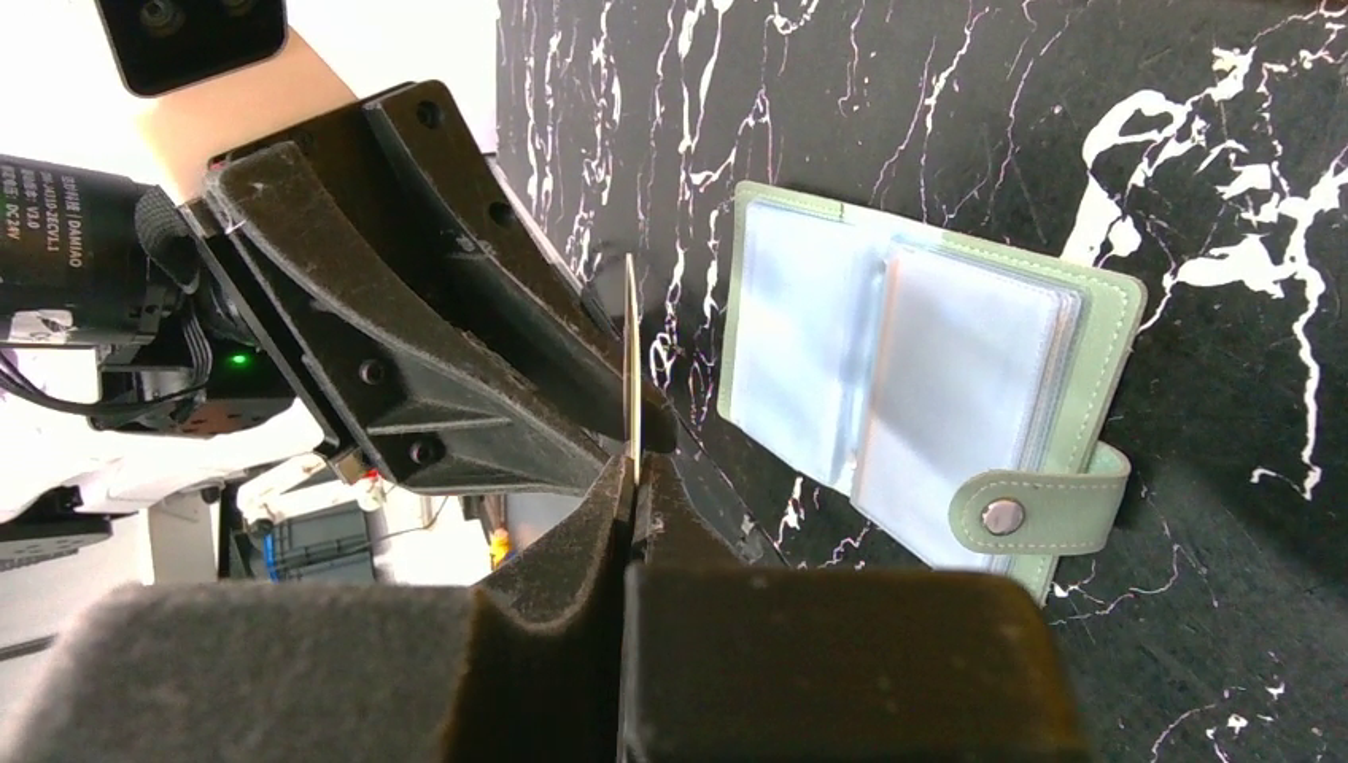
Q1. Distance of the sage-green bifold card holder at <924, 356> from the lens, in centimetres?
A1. 20.4 cm.

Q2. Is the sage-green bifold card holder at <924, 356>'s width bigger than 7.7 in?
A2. Nope.

